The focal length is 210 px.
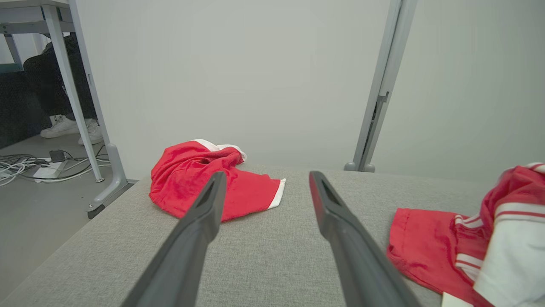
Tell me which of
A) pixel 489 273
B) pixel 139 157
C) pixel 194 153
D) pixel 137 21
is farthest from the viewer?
pixel 139 157

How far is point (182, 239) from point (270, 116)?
2.380ft

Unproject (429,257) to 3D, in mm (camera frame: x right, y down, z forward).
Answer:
(185, 110, 239)

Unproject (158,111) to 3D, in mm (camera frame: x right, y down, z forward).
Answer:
(-435, -203, 788)

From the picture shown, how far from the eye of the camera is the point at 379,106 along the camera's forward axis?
72.2 cm

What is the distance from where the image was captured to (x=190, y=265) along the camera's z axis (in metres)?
0.064

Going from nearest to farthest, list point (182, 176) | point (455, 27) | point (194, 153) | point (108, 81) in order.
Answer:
point (182, 176)
point (194, 153)
point (455, 27)
point (108, 81)

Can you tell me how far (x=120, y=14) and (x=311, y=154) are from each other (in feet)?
2.640

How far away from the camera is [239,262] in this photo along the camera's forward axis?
23.7 centimetres

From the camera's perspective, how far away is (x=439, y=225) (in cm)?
27.9

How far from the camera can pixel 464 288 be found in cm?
20.6

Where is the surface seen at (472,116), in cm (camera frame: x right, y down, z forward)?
(69.9, -16.8, 69.7)

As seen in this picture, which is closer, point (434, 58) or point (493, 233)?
point (493, 233)

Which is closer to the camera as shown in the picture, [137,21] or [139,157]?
[137,21]

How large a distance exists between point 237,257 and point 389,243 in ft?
0.597

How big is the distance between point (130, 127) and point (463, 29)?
1203 millimetres

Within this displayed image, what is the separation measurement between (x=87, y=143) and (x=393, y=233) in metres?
1.314

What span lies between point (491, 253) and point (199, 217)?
0.279 meters

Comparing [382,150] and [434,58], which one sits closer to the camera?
[434,58]

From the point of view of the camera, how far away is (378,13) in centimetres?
59.8

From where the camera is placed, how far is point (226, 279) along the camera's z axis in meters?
0.218

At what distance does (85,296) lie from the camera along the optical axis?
19.8cm

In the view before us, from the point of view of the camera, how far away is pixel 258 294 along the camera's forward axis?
0.672 feet
